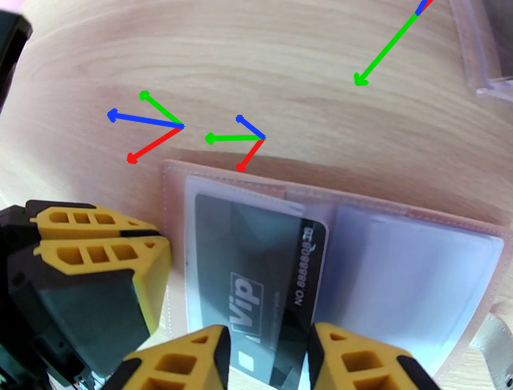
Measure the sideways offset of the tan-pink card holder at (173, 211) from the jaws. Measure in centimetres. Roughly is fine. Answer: left by 4
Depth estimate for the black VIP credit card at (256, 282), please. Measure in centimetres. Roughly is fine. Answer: 10
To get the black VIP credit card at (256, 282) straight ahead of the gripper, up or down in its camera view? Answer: up
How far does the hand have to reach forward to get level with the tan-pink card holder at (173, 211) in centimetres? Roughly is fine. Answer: 5
